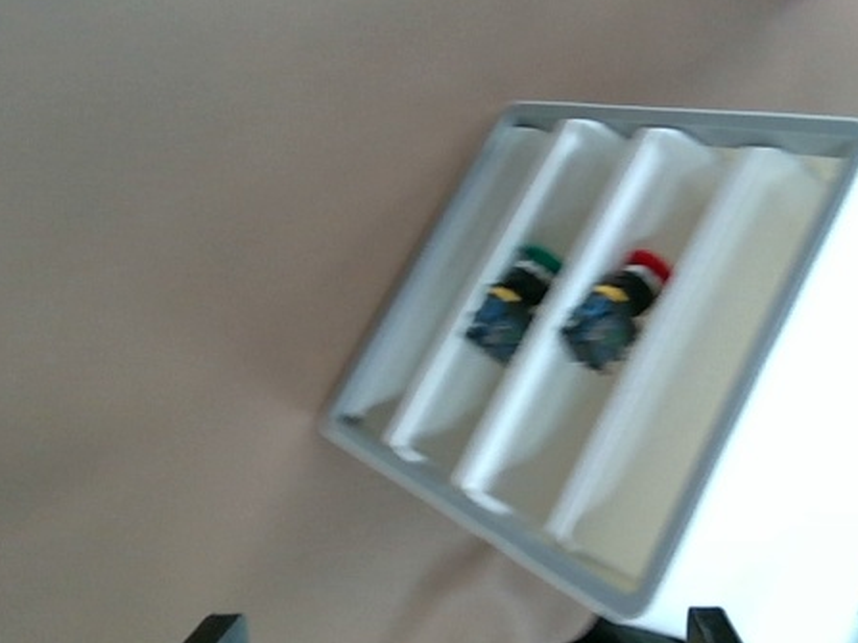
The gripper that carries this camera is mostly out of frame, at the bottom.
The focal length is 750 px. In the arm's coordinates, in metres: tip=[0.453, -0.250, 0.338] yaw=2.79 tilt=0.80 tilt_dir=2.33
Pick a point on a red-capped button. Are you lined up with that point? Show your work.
Red-capped button: pixel (626, 298)
Spot straight below the gripper: (60, 278)
Error right in the image: about 0.259 m
Error up in the image: about -0.034 m
Image right, in the arm's axes = (cos(yaw), sin(yaw)) = (cos(2.79), sin(2.79)) = (-0.939, 0.344)
Image up, in the arm's axes = (-sin(yaw), cos(yaw)) = (-0.344, -0.939)
Move = error right * image right + error up * image up = 0.259 * (-0.939, 0.344) + (-0.034) * (-0.344, -0.939) = (-0.232, 0.121) m
New position = tip + move = (0.453, -0.250) + (-0.232, 0.121) = (0.221, -0.129) m
Length of the move = sqrt((-0.232)^2 + 0.121^2) = 0.262 m
Lined up (within 0.02 m)? 0.262 >= 0.02, so no
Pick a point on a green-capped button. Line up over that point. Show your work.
Green-capped button: pixel (517, 298)
Spot straight below the gripper: (60, 278)
Error right in the image: about 0.230 m
Error up in the image: about -0.043 m
Image right, in the arm's axes = (cos(yaw), sin(yaw)) = (cos(2.79), sin(2.79)) = (-0.939, 0.344)
Image up, in the arm's axes = (-sin(yaw), cos(yaw)) = (-0.344, -0.939)
Move = error right * image right + error up * image up = 0.230 * (-0.939, 0.344) + (-0.043) * (-0.344, -0.939) = (-0.201, 0.119) m
New position = tip + move = (0.453, -0.250) + (-0.201, 0.119) = (0.252, -0.131) m
Length of the move = sqrt((-0.201)^2 + 0.119^2) = 0.234 m
Lined up before the move (within 0.02 m)? 0.234 >= 0.02, so no
